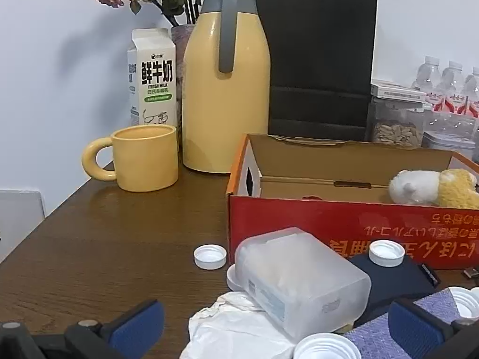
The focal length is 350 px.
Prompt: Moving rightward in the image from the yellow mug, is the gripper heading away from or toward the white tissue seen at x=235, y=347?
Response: toward

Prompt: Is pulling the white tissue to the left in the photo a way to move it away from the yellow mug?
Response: no

